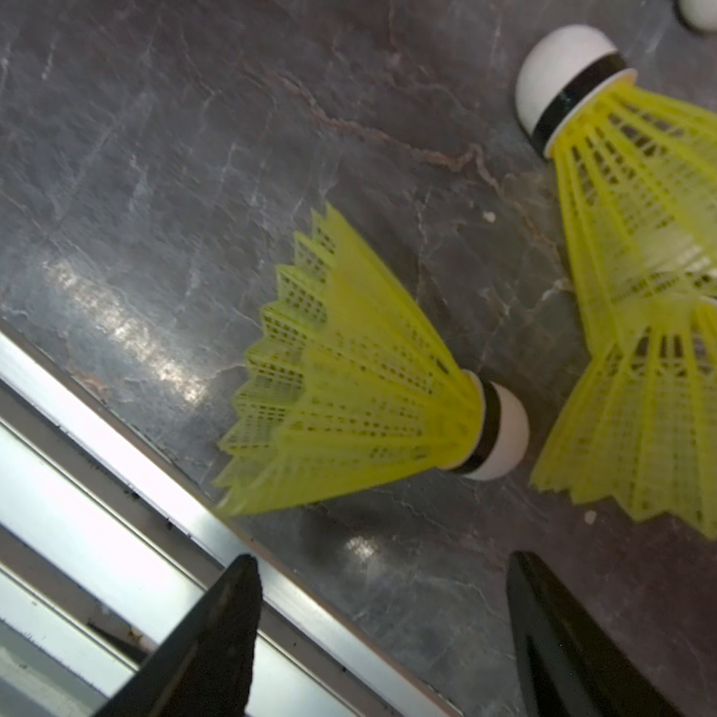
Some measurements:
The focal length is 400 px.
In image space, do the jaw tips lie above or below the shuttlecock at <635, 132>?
The jaw tips appear below the shuttlecock at <635, 132> in the frame.

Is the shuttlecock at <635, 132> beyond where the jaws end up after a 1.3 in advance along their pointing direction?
Yes

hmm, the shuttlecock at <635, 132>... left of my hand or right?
Going by the photo, right.

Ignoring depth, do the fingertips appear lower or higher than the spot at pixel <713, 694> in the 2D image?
In the 2D image, the fingertips appear higher than the spot at pixel <713, 694>.

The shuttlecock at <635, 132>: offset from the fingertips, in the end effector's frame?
You'd move 2.5 in to the right, 3.5 in up and 2.0 in forward.

